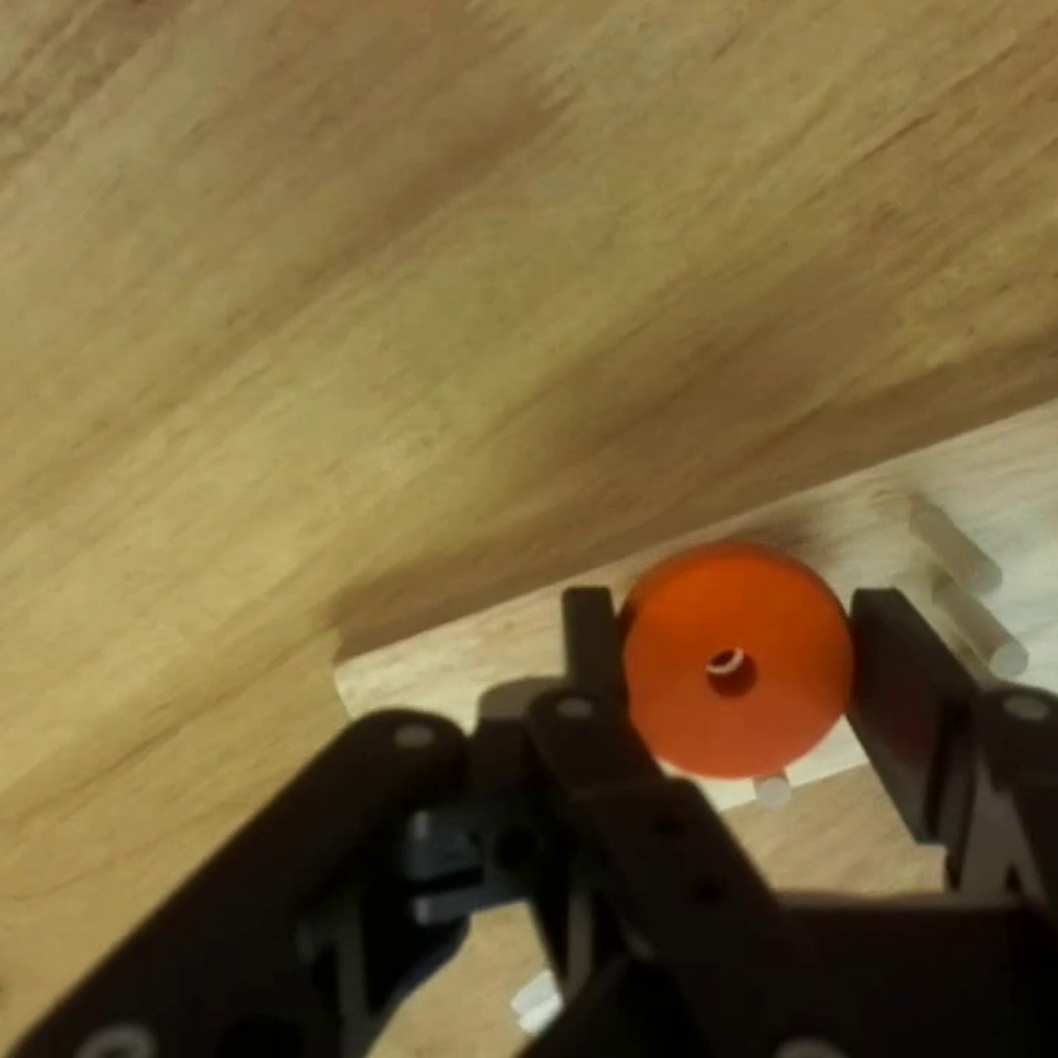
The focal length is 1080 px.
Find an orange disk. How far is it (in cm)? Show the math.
Location: (761, 626)
Edge pixels: (737, 542), (737, 779)
Apparent size = 779 - 542 = 237 px
True size ≈ 3.7 cm
Depth = focal length × true size / apparent size = 1080 × 3.7 / 237 = 16.9 cm
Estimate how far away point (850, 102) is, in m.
0.17
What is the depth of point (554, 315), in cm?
18.6
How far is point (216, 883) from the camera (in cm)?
9.5
